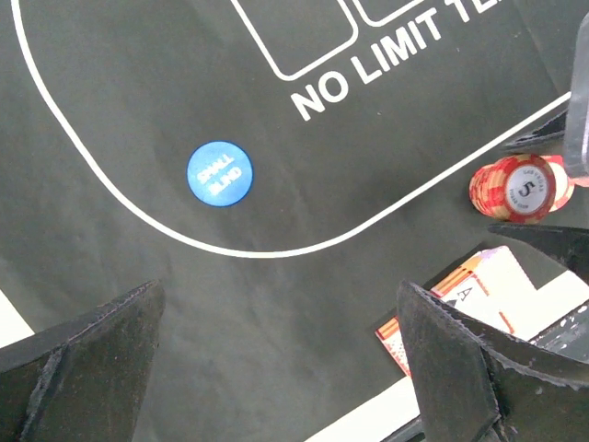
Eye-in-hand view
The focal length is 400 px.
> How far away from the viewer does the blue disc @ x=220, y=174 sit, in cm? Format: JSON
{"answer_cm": 29.9}
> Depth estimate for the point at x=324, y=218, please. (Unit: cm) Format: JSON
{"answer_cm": 31.3}
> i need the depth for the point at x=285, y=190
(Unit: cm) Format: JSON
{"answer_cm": 30.8}
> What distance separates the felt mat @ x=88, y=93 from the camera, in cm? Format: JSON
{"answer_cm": 28.9}
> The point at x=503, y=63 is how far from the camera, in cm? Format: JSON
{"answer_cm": 31.0}
